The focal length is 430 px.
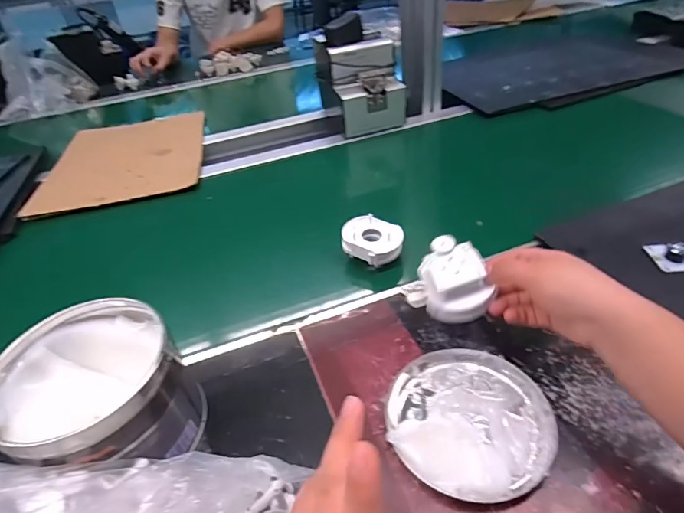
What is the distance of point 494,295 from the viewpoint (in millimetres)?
385

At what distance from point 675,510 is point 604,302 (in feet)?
0.487

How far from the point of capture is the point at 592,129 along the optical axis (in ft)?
2.692

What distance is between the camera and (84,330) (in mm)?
360

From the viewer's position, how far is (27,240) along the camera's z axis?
0.645 meters

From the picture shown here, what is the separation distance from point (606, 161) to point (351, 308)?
2.158ft

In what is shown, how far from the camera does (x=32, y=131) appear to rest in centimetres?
113.0

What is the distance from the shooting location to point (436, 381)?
1.273ft

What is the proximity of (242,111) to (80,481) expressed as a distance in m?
1.585

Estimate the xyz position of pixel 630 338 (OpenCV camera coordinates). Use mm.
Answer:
(194, 55, 289)

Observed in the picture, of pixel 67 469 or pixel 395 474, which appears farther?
pixel 395 474

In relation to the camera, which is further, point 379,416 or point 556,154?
point 556,154

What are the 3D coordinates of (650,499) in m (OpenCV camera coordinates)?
(0.216, 0.170, 0.300)

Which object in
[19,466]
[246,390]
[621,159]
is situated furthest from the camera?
[621,159]

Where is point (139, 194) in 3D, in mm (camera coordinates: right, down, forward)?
(-329, -102, 709)

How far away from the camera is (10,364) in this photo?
33.4 cm

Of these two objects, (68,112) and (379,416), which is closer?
(379,416)

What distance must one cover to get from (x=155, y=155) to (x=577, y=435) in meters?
0.807

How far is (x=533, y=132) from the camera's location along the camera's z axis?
89.1cm

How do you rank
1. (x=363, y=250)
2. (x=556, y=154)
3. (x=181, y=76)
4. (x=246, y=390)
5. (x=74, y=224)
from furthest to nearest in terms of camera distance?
(x=181, y=76), (x=556, y=154), (x=74, y=224), (x=363, y=250), (x=246, y=390)

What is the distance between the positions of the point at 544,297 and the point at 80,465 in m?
0.352

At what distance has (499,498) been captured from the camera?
30.3cm

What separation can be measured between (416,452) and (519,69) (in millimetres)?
971
